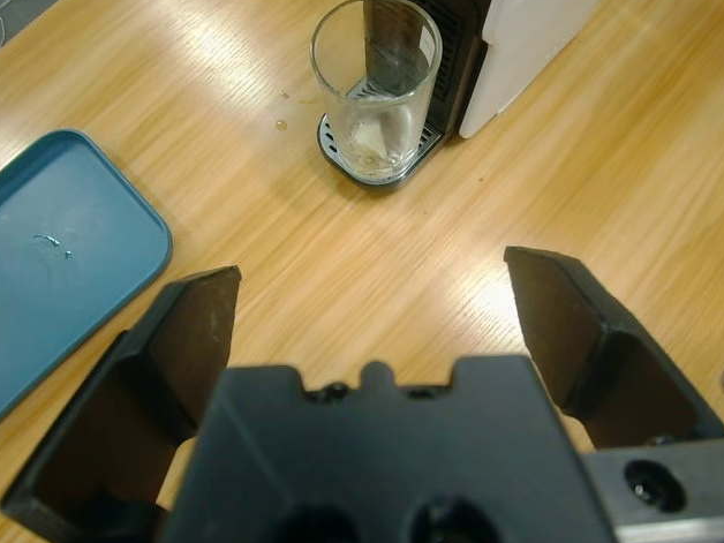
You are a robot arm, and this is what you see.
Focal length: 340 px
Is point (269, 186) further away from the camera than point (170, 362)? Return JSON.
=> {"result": true}
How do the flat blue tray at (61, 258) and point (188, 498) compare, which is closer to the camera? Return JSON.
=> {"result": "point (188, 498)"}
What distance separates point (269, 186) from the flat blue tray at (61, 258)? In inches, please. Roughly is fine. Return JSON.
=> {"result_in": 7}
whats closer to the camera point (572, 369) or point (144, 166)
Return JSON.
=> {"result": "point (572, 369)"}
